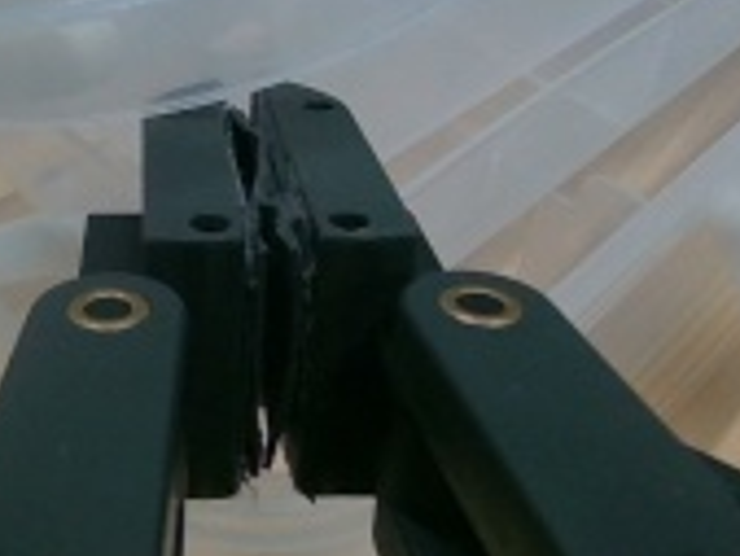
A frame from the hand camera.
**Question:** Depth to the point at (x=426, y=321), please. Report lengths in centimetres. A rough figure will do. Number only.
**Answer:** 8

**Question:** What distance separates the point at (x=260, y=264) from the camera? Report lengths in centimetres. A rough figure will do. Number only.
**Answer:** 9

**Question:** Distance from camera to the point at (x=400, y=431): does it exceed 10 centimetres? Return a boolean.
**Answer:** false

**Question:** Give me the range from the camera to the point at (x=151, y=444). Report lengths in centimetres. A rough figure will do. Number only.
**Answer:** 6

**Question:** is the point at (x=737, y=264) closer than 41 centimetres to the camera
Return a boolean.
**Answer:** true

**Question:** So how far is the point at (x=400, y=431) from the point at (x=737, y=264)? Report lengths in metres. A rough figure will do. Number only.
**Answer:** 0.14

